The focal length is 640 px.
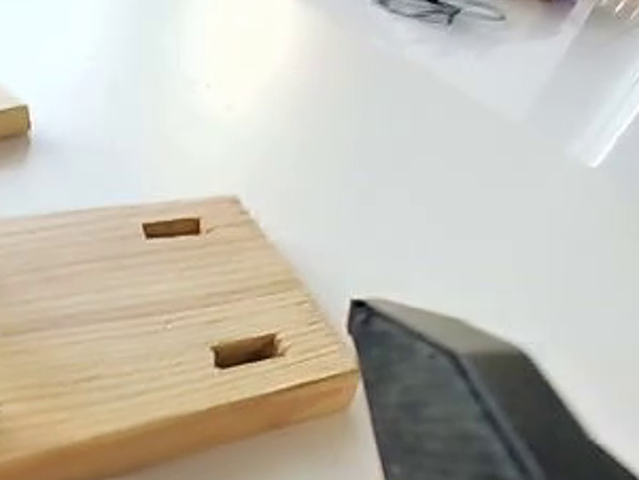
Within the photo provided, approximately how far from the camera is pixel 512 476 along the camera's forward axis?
0.203 feet

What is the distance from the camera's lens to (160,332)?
241mm

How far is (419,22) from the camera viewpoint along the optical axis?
2.524ft

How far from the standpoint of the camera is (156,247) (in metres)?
0.284

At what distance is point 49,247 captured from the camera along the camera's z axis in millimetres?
265

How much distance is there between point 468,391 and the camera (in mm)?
69

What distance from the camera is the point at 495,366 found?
0.238ft
